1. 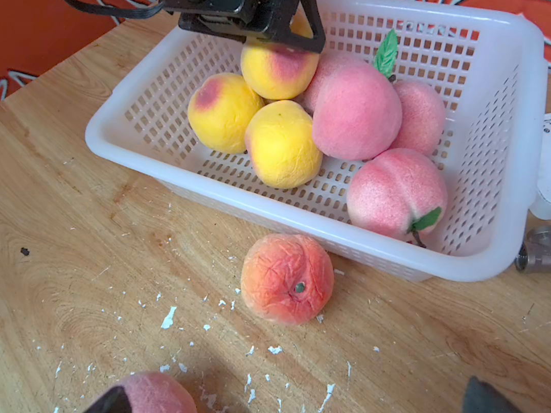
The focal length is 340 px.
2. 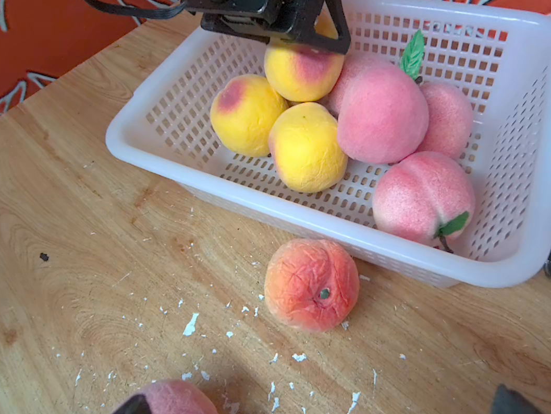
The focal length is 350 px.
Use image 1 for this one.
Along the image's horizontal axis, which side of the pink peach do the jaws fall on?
Left.

